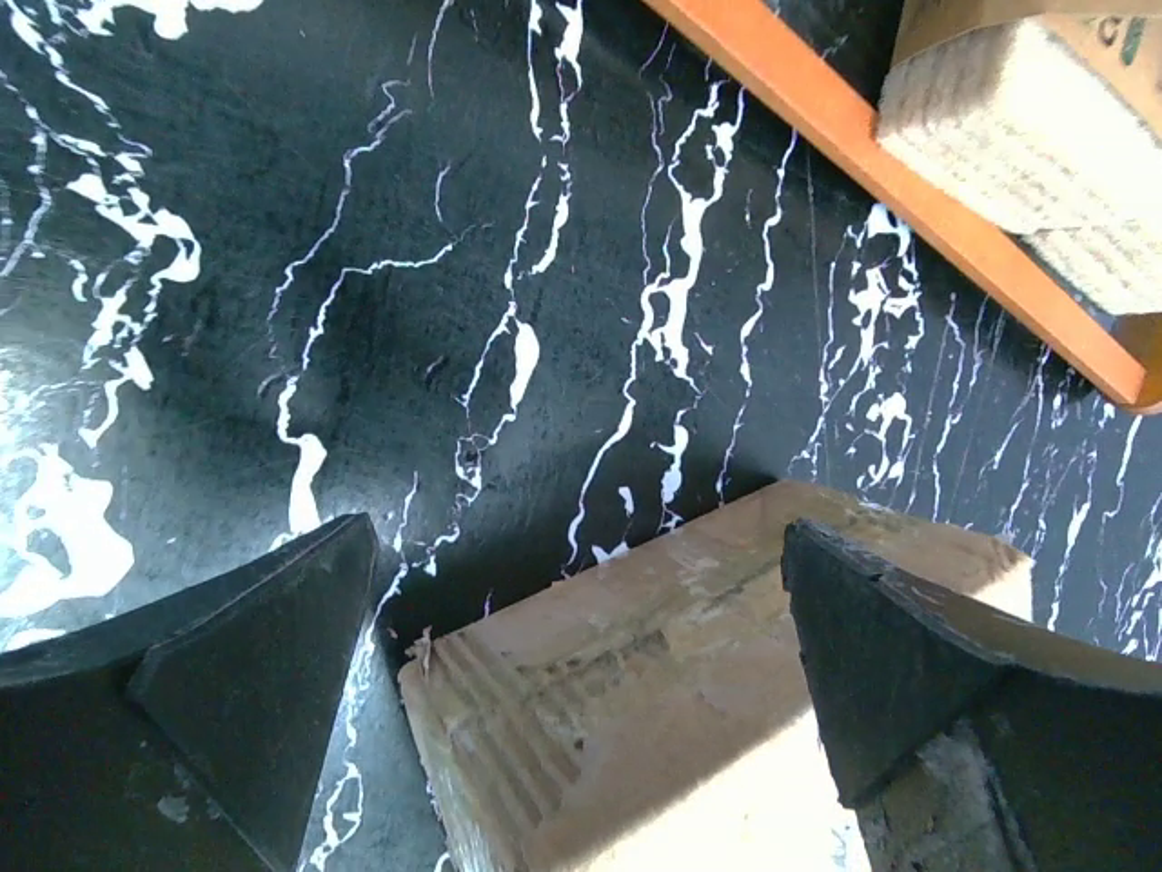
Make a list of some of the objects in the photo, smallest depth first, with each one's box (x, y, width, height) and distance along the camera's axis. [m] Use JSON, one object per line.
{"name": "brown cardboard box", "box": [399, 481, 632, 391], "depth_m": 0.170}
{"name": "orange tray", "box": [645, 0, 517, 414], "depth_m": 0.216}

